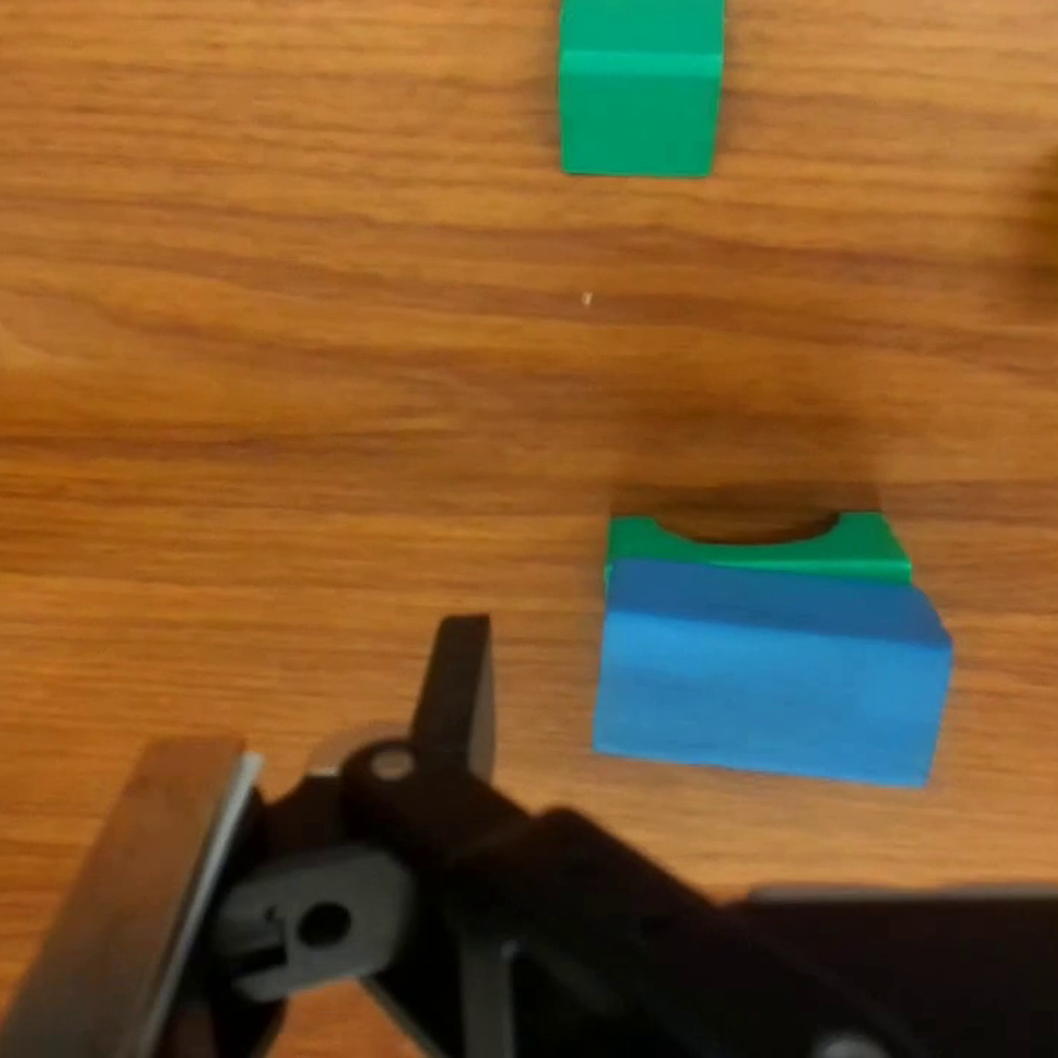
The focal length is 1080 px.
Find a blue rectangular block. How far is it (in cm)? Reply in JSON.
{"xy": [773, 675], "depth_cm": 18.8}
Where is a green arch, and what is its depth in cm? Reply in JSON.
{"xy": [867, 544], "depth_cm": 22.1}
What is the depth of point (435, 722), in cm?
12.4
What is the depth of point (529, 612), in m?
0.25
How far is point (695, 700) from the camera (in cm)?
19.1
